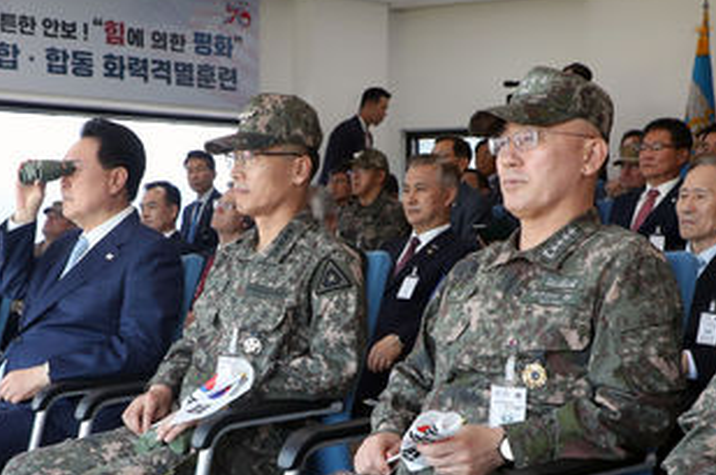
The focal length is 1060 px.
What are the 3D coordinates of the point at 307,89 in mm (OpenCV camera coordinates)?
(-433, -1204, 8874)

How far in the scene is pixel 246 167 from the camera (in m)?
2.45

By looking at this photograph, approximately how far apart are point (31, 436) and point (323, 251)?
0.90 m

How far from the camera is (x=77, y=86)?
7701mm

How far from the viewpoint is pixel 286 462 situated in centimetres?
191

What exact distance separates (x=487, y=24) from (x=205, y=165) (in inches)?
136

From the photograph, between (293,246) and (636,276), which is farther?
(293,246)

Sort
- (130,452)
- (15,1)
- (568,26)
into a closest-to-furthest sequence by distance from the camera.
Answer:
(130,452) < (15,1) < (568,26)

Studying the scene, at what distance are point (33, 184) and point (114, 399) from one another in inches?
35.3

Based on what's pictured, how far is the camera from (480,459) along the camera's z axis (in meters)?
1.68

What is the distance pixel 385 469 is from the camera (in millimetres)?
1871

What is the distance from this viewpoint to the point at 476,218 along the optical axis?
230 inches

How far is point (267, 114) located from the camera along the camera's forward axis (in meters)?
2.45

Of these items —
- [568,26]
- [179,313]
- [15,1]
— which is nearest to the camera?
[179,313]

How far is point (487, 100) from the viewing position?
9283 mm

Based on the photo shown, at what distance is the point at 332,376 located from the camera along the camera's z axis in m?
2.23

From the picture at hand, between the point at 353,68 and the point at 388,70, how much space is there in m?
0.55

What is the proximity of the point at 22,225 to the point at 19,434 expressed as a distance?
0.80m

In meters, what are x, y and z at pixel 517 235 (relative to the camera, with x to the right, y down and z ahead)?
(0.29, 0.00, 2.03)

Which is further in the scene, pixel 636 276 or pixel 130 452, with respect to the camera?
pixel 130 452

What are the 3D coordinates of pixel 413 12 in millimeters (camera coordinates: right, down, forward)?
(462, -1942, 9601)

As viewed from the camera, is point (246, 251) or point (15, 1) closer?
point (246, 251)

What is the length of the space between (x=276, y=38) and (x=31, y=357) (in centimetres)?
638
